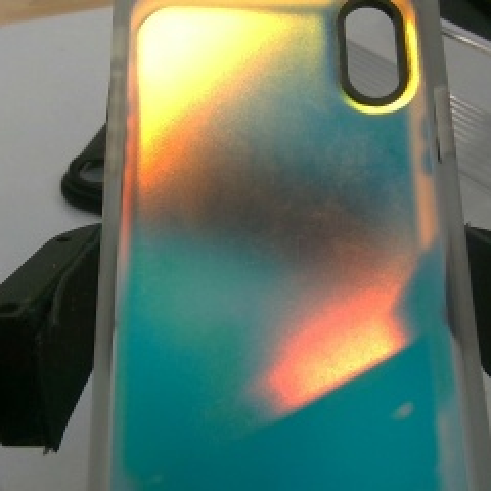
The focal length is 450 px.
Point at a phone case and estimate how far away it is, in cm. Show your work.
Location: (289, 363)
Edge pixels: (103, 245), (463, 245)
Size in the image = 463 - 103 = 360 px
Physical size ≈ 6.8 cm
Distance from the camera = focal length · physical size / size in the image = 450 · 6.8 / 360 = 8.5 cm
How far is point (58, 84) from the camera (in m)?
0.288
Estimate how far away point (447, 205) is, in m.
0.084
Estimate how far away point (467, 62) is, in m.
0.389
